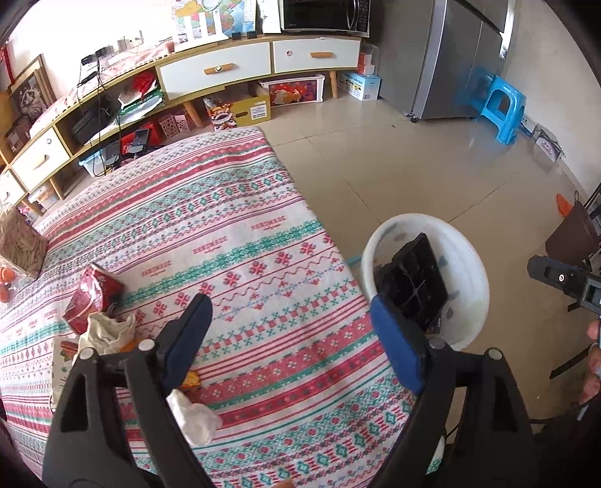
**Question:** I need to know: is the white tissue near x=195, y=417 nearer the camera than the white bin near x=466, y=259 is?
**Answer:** Yes.

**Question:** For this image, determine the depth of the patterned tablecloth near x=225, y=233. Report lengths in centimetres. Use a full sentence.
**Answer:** The distance between the lens and the patterned tablecloth near x=225, y=233 is 24.8 cm.

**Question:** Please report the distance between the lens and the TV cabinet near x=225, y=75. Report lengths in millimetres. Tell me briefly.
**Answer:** The depth of the TV cabinet near x=225, y=75 is 776 mm.

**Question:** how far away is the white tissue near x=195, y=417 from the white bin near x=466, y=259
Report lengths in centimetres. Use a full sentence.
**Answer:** A string stretched from the white bin near x=466, y=259 to the white tissue near x=195, y=417 would measure 36.1 cm.

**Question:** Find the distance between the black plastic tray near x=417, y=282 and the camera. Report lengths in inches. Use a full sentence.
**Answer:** From the lens, the black plastic tray near x=417, y=282 is about 10.1 in away.

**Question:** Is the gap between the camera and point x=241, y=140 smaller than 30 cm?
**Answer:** No.

